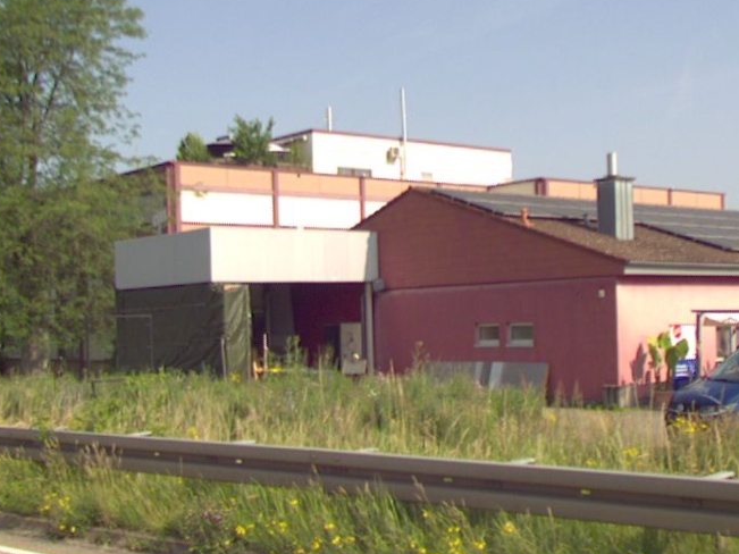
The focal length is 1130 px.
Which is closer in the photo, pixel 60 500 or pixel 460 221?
pixel 60 500

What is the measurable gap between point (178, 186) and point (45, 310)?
1051 centimetres

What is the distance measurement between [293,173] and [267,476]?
50.7 metres

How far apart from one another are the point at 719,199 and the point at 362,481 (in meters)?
64.6

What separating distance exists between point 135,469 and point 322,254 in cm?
2511

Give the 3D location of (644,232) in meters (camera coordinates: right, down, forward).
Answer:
(8.44, -1.34, 35.08)

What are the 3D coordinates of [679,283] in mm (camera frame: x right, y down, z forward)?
(8152, 184, 30015)

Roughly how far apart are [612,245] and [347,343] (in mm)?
9658

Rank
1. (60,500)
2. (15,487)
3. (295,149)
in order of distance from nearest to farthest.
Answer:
(60,500), (15,487), (295,149)

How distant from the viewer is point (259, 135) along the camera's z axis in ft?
185

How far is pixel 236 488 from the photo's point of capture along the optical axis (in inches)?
342

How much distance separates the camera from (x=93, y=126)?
132 ft

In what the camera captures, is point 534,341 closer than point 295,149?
Yes

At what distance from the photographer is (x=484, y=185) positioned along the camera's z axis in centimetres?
6694

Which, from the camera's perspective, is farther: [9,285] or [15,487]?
[9,285]

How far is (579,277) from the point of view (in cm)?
2916

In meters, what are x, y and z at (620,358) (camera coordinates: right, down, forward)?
(6.26, 1.98, 28.29)

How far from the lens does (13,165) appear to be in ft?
126

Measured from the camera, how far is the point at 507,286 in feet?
102

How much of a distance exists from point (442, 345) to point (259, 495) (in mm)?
25009

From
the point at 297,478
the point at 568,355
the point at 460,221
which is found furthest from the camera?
the point at 460,221

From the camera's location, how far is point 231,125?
183 ft

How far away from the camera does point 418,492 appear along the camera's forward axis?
23.7 feet
